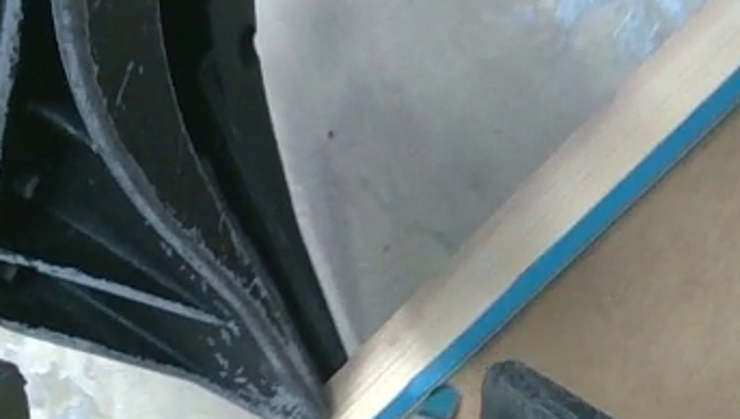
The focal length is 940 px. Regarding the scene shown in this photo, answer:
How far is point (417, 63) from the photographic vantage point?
239 mm

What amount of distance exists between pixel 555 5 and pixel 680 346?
0.08 metres

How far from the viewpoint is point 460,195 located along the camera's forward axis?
221 millimetres

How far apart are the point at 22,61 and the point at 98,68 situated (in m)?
0.01

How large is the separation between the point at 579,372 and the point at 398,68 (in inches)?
3.75

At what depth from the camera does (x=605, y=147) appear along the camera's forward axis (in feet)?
0.59

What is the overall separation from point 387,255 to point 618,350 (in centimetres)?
6.6

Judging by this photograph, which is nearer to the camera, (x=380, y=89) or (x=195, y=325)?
(x=195, y=325)

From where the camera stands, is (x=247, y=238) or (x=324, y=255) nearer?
(x=247, y=238)

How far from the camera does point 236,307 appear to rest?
0.18m

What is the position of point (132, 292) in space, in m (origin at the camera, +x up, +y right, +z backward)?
(-0.016, -0.047, -0.178)

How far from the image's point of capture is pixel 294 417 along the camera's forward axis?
198mm

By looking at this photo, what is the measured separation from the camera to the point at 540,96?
0.21 m

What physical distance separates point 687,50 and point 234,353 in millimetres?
102

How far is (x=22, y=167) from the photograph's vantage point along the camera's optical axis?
6.38 inches

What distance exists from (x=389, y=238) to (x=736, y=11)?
91 mm

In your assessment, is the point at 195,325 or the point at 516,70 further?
the point at 516,70

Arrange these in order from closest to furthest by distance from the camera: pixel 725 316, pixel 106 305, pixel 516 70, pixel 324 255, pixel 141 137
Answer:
1. pixel 141 137
2. pixel 725 316
3. pixel 106 305
4. pixel 516 70
5. pixel 324 255

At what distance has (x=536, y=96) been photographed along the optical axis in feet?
0.71

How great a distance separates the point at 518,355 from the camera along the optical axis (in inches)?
7.56

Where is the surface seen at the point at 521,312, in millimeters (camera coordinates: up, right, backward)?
(-21, 30, -194)

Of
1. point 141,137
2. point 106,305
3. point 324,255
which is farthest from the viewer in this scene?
point 324,255

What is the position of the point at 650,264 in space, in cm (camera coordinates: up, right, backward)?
(-1.1, 5.2, -18.2)
